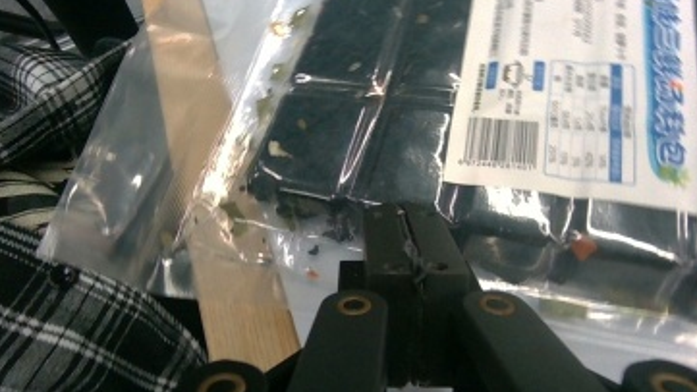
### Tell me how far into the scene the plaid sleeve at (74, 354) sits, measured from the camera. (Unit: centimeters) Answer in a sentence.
The z-distance from the camera to the plaid sleeve at (74, 354) is 16.6 cm.

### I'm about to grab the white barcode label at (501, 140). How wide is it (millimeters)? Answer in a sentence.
The breadth of the white barcode label at (501, 140) is about 19 mm.

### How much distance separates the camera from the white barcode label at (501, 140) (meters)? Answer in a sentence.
Looking through the camera, the white barcode label at (501, 140) is about 0.117 m away.

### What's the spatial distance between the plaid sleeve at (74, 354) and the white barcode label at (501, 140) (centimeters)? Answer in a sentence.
The plaid sleeve at (74, 354) and the white barcode label at (501, 140) sit about 17.9 cm from each other.

